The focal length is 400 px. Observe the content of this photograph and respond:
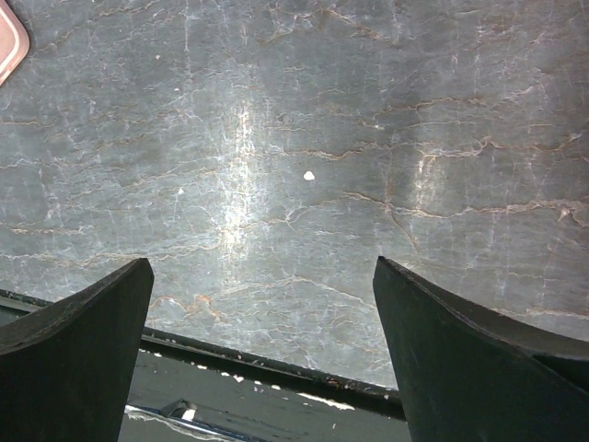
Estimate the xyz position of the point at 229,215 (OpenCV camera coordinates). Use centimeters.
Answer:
(-4.9, -0.4, 29.5)

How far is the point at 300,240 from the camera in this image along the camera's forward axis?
0.29 m

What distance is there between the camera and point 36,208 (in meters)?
0.33

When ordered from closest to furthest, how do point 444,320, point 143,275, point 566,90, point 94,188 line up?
point 444,320 → point 143,275 → point 566,90 → point 94,188

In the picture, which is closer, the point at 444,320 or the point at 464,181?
the point at 444,320

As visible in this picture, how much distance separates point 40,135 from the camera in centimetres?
30.9

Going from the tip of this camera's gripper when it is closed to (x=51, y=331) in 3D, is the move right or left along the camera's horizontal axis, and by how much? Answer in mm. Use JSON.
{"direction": "left", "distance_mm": 38}

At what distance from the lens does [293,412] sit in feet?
1.07

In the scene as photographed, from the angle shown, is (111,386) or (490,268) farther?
(490,268)

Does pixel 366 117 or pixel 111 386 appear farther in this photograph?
pixel 366 117

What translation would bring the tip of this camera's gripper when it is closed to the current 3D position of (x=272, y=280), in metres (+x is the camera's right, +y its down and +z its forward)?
(-0.004, 0.027, 0.152)

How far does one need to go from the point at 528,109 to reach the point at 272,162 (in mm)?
159

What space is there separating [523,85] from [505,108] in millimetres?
15

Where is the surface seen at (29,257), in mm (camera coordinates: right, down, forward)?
(-240, 33, 342)

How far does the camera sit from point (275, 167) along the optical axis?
0.915 ft

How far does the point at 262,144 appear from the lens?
10.89 inches

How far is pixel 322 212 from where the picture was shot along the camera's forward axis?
0.28 metres

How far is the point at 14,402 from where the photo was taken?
0.212 ft

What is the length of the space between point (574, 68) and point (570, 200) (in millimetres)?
76

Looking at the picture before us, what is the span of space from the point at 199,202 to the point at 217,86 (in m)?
0.09

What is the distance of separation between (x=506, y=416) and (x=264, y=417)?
0.984 feet

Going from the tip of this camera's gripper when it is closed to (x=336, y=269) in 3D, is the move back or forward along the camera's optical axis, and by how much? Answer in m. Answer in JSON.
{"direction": "forward", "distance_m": 0.140}

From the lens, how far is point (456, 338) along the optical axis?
88 millimetres

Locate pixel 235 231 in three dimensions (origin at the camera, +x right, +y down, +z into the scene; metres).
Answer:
(-0.045, 0.008, 0.297)

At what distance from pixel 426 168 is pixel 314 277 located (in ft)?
0.36

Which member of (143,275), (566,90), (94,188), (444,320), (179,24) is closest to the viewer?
(444,320)

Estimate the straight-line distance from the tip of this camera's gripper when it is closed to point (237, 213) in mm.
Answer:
149
